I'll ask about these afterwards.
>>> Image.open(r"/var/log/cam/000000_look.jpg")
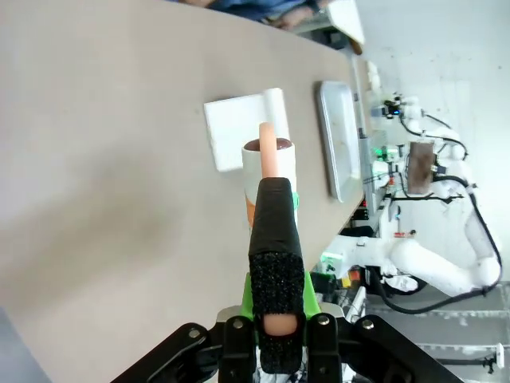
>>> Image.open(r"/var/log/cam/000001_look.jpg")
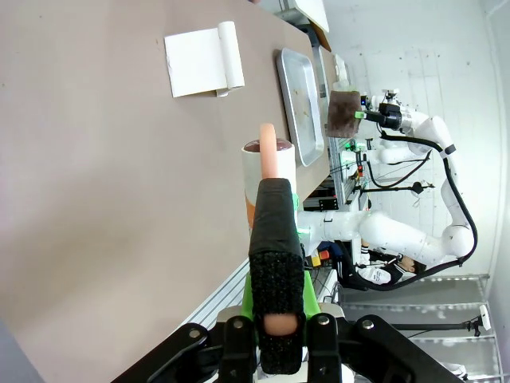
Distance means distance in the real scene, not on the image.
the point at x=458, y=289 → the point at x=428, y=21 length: 354.2cm
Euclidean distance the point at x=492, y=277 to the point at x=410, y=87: 283.2cm
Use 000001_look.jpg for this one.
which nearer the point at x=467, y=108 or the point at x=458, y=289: the point at x=467, y=108
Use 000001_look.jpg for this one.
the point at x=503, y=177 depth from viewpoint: 271.6cm
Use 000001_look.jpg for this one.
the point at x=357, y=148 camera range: 244.1cm
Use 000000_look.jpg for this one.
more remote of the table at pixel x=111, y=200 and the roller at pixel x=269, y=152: the table
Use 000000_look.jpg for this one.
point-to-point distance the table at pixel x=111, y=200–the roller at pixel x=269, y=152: 19.6cm
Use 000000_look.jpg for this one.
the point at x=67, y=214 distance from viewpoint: 24.4cm
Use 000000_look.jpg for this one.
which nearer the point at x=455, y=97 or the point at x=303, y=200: the point at x=303, y=200
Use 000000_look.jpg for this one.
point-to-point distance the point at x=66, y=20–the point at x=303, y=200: 58.9cm
